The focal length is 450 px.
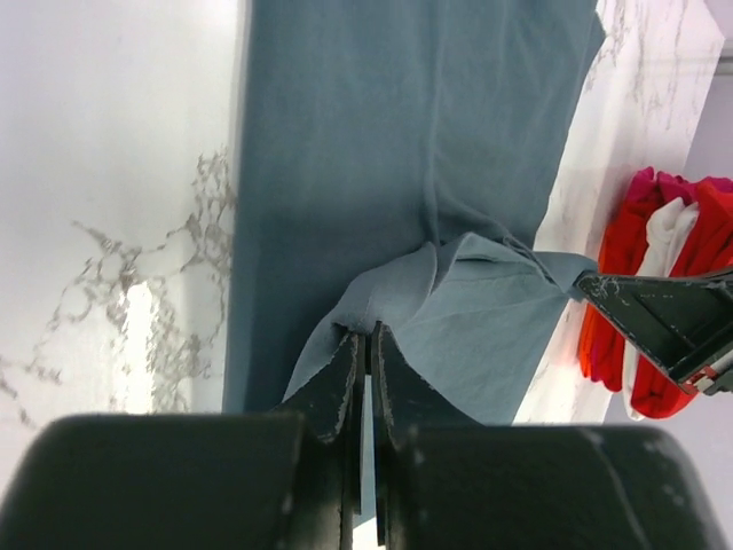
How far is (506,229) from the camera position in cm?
28.7

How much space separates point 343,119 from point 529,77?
14.9 centimetres

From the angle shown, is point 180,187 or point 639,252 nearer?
point 180,187

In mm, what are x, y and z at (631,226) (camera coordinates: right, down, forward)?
(256, -50, 442)

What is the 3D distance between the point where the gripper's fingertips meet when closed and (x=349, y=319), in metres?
0.02

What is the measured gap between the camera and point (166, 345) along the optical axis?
175mm

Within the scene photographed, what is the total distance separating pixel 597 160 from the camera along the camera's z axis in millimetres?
404

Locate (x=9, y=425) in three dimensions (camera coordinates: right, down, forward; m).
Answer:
(-0.119, 0.049, 0.146)

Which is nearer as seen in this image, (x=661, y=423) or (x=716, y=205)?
(x=716, y=205)

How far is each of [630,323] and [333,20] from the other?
26.4 cm

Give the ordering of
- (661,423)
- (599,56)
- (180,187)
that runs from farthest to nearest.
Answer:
1. (661,423)
2. (599,56)
3. (180,187)

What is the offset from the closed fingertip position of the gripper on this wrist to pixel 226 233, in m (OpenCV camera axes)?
(-0.057, -0.036, 0.030)

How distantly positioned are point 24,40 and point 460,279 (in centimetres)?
20.8

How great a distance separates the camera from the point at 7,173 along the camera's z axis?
127 millimetres

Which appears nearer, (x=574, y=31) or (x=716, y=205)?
(x=574, y=31)

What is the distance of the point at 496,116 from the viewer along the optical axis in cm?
26.7

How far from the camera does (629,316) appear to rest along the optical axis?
302 millimetres

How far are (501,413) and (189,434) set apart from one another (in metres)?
0.36

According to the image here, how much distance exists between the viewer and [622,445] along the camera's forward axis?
0.109ft

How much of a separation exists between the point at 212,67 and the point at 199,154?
0.03 meters

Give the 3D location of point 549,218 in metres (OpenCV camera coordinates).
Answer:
(0.146, -0.049, 0.372)

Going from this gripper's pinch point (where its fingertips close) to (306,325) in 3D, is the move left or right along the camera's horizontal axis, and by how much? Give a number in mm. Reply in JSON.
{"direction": "left", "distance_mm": 30}

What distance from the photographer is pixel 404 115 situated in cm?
21.7

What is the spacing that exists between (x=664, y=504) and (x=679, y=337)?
0.32m

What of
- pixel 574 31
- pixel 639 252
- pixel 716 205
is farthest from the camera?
pixel 639 252

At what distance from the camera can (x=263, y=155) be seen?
0.18 meters

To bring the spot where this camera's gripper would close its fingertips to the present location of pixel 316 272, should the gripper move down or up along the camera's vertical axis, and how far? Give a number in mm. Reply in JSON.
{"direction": "up", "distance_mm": 21}
